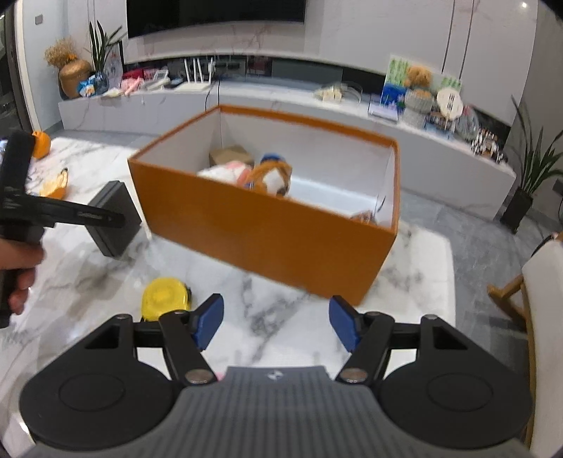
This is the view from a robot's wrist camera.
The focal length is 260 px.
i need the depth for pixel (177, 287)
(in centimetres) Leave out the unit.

26.4

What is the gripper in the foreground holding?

nothing

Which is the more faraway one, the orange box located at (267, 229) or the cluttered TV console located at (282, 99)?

cluttered TV console

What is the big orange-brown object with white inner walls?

It is an open box.

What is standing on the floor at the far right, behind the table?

a potted plant

